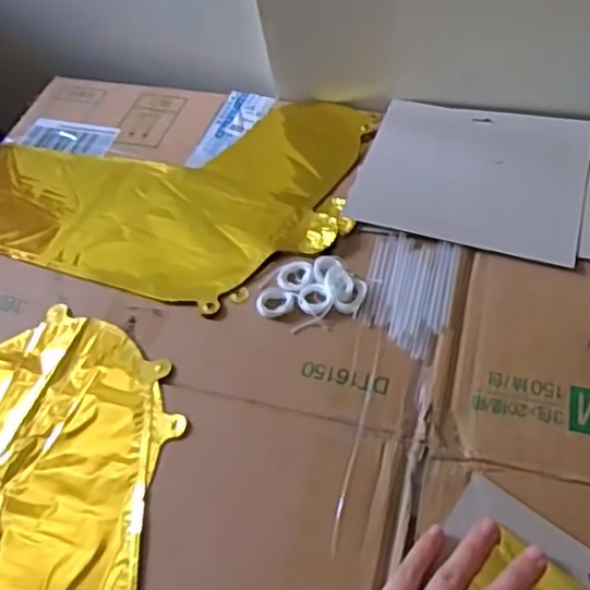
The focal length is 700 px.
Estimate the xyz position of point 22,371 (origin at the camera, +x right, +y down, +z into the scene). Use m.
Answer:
(-0.206, 0.055, 0.561)

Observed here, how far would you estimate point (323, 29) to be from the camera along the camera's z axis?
2.189ft

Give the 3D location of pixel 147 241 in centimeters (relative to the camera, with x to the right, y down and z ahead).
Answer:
(-12.8, -4.9, 62.3)

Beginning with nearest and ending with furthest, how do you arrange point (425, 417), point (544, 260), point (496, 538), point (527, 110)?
point (496, 538) < point (425, 417) < point (544, 260) < point (527, 110)

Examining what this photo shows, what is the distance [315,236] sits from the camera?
1.948ft

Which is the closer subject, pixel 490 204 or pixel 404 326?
pixel 404 326

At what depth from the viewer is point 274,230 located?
60.3 centimetres

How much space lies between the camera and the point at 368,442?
0.49 m

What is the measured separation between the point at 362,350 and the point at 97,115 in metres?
0.41

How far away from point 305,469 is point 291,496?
0.02 m

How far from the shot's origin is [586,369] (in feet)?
1.63

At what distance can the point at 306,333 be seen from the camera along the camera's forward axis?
0.55 metres

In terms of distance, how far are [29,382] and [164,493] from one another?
0.467ft

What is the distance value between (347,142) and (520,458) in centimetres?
32.9

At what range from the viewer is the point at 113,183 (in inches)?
26.28

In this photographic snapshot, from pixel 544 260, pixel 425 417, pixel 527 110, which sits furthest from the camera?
pixel 527 110

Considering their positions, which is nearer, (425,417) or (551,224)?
(425,417)

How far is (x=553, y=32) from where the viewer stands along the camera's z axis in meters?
0.64

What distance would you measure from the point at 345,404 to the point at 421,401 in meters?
0.05

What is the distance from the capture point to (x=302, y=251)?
0.59 meters

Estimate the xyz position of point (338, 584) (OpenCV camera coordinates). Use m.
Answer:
(0.027, 0.170, 0.449)

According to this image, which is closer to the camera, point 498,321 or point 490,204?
point 498,321

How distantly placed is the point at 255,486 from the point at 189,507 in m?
0.04
